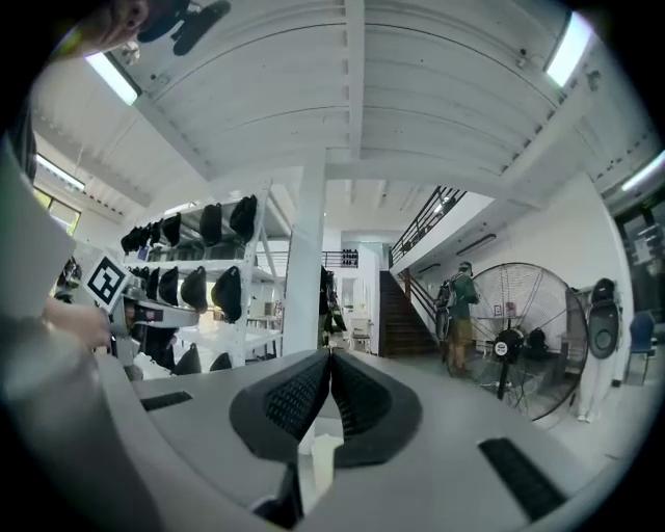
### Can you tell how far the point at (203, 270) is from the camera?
722 mm

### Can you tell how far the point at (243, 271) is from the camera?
708 mm

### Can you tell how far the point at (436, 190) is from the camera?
3269 mm

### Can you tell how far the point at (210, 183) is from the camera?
1599 mm

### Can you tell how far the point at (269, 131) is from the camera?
1236 mm

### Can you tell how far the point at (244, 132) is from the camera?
1195 mm

